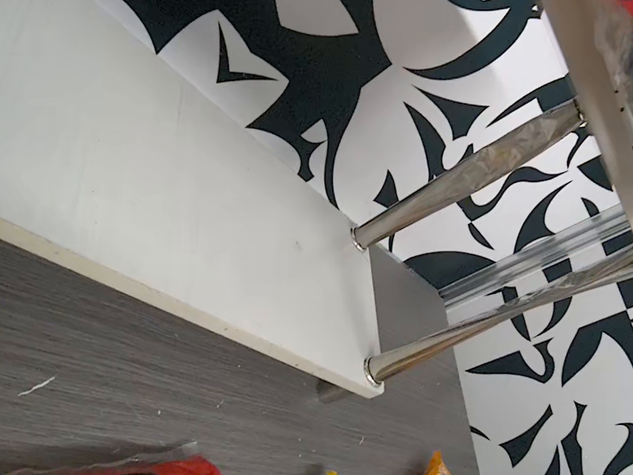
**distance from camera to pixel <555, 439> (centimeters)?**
79.0 cm

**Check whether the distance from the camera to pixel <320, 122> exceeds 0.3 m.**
yes

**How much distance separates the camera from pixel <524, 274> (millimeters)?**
948 mm

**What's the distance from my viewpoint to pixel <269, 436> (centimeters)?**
45.6 cm

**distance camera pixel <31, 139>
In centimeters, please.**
32.7 cm

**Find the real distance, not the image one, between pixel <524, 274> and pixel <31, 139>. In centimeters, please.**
84.5 cm

